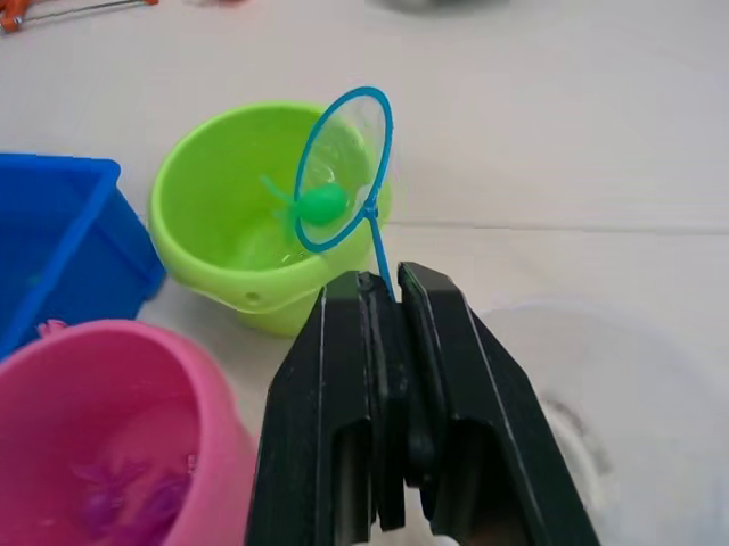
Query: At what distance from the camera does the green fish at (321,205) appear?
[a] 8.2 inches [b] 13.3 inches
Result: a
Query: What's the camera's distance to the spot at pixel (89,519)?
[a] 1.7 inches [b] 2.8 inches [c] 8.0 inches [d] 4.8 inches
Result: c
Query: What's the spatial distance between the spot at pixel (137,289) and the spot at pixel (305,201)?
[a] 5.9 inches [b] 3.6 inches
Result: a
